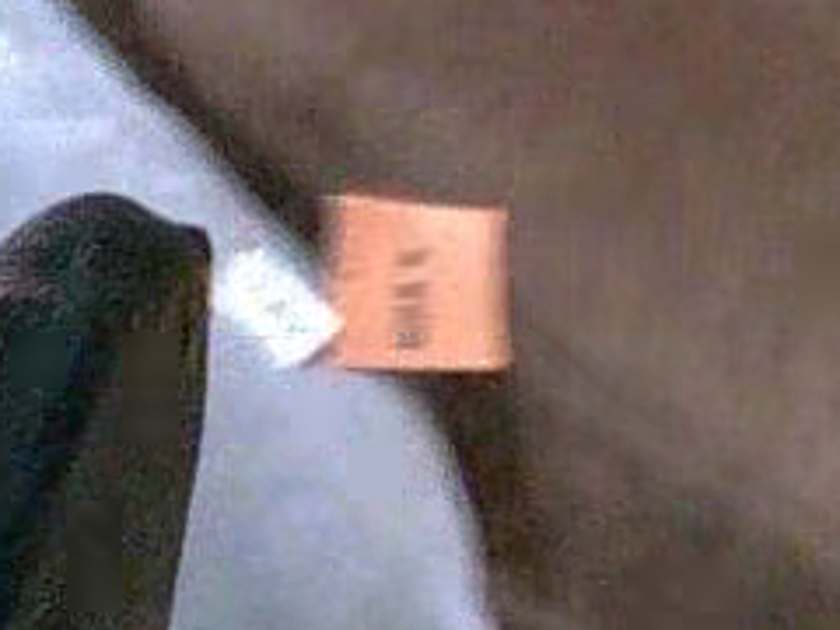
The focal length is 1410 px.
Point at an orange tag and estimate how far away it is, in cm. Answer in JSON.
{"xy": [414, 281], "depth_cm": 34.4}
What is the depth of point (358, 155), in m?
0.366
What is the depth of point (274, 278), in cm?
33.8
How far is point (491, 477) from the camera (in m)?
0.356
